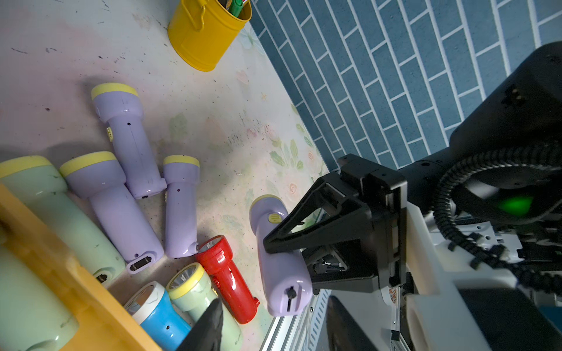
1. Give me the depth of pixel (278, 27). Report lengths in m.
It's about 0.555 m away.
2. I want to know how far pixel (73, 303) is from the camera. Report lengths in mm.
About 178 mm.
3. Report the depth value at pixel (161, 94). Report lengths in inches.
The camera is 11.9 in from pixel (161, 94).
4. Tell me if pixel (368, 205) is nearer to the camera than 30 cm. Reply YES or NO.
YES.
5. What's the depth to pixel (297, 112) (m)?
Looks like 0.606 m.
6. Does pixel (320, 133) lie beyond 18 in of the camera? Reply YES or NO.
YES.
